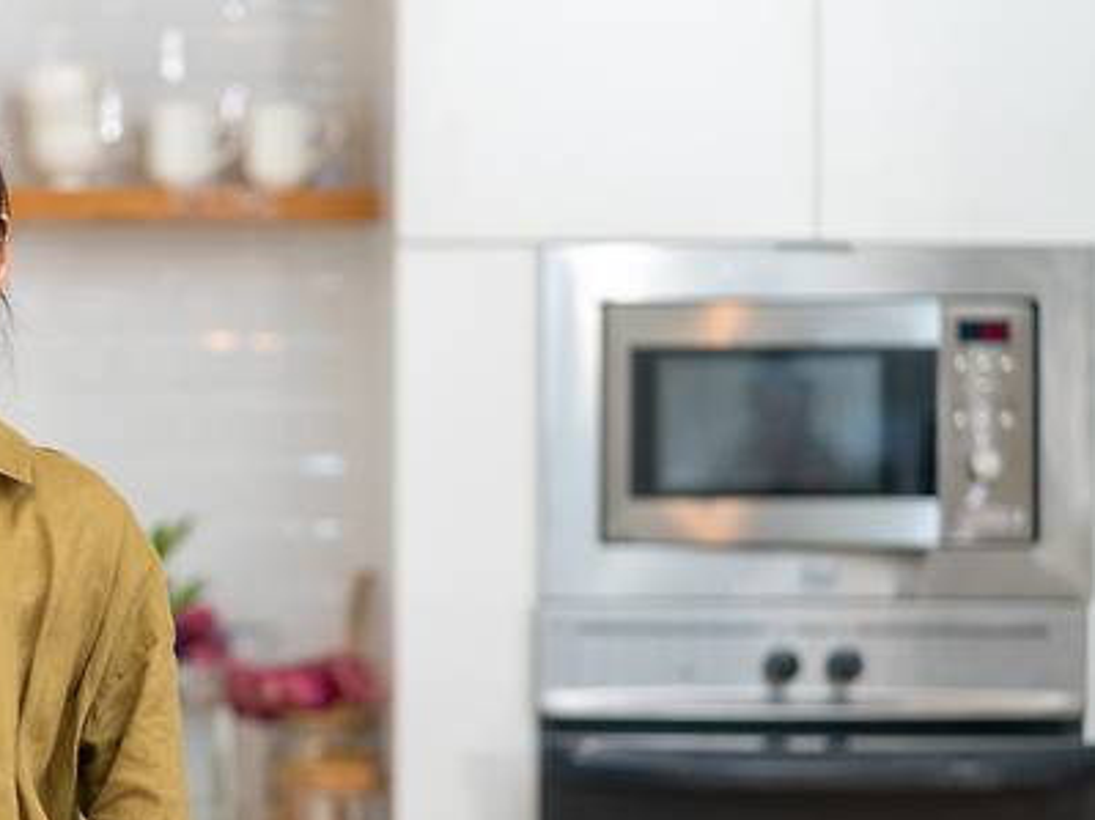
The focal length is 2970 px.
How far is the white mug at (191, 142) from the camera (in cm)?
477.0
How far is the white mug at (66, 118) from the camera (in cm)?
476.6
